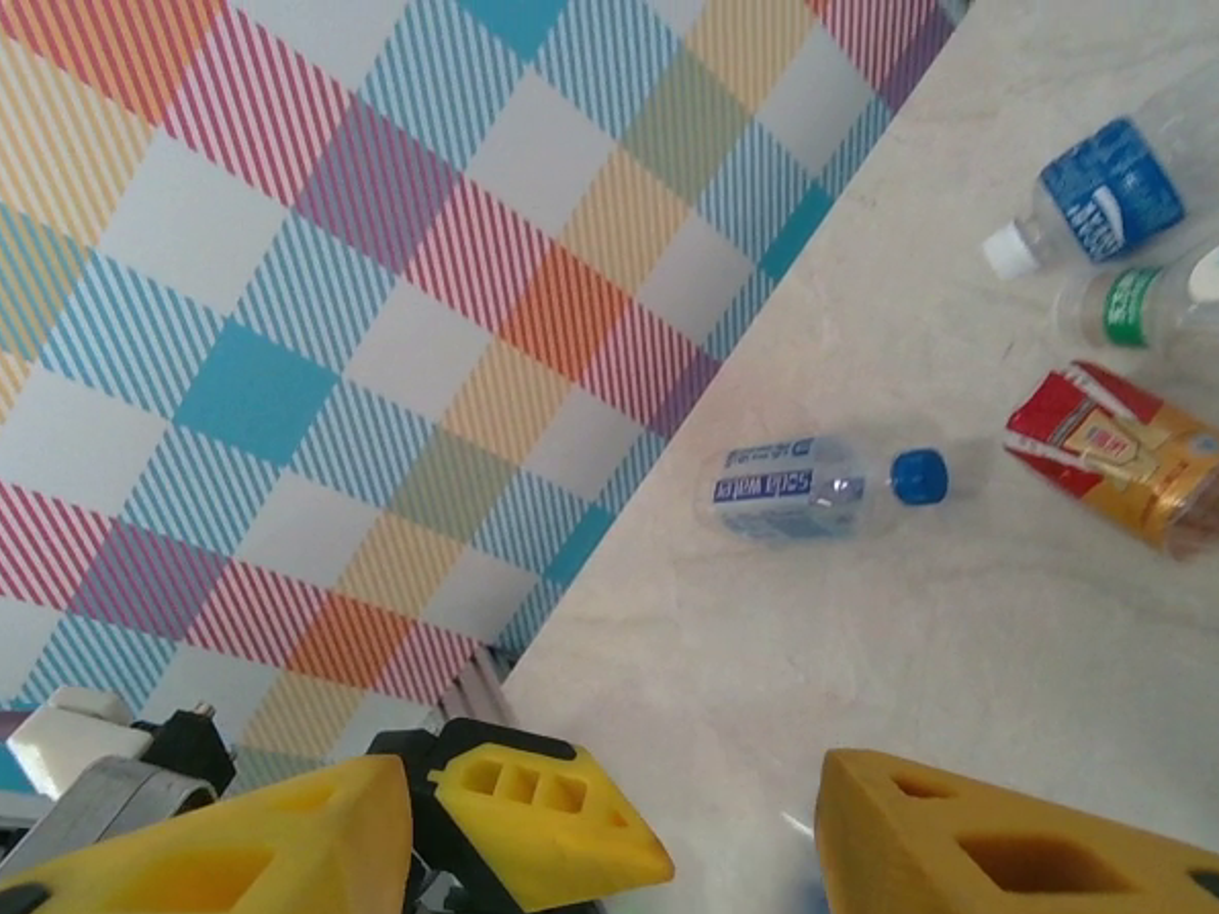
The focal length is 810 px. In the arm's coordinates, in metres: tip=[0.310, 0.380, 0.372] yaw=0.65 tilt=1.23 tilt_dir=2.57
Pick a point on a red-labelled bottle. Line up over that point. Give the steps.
Red-labelled bottle: at (1130, 450)
Spot straight below the gripper: right of the picture
Offset right in the picture: about 0.041 m, after correcting for the viewing angle (in raw pixels, the point is left of the landing spot)
Offset up in the picture: about 0.195 m
Picture right, in the arm's axes = (cos(yaw), sin(yaw)) = (cos(0.65), sin(0.65)) = (0.796, 0.605)
Picture up, in the arm's axes = (-sin(yaw), cos(yaw)) = (-0.605, 0.796)
Move = offset right * picture right + offset up * picture up = 0.041 * (0.796, 0.605) + 0.195 * (-0.605, 0.796) = (-0.085, 0.180) m
Target = tip + move = (0.310, 0.380) + (-0.085, 0.180) = (0.225, 0.560) m
Length of the move = sqrt((-0.085)^2 + 0.180^2) = 0.199 m
Already lined up (within 0.02 m)? 0.199 >= 0.02, so no
